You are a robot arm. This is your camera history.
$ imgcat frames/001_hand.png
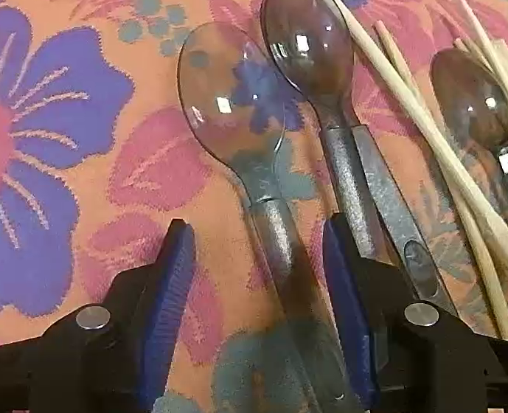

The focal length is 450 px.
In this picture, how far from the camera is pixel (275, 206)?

roughly 0.141 meters

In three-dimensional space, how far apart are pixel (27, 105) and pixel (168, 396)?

roughly 0.100 meters

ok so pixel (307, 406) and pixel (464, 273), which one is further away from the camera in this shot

pixel (464, 273)

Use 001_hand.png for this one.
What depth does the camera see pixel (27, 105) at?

roughly 0.134 meters

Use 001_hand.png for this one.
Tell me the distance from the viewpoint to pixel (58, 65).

roughly 0.141 meters

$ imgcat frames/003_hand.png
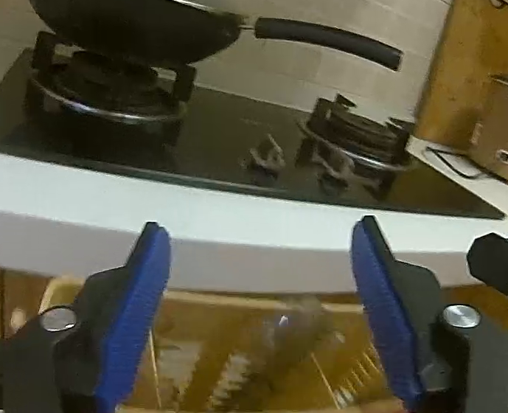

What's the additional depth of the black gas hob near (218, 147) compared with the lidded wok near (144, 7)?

roughly 0.115 meters

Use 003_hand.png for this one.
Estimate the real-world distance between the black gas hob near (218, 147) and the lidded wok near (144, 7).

roughly 0.186 meters

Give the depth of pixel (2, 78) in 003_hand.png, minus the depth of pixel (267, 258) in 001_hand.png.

0.352 meters

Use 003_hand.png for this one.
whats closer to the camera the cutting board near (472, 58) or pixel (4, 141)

pixel (4, 141)

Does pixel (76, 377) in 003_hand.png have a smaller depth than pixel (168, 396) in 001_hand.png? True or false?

true

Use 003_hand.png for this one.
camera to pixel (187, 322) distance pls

roughly 0.226 meters

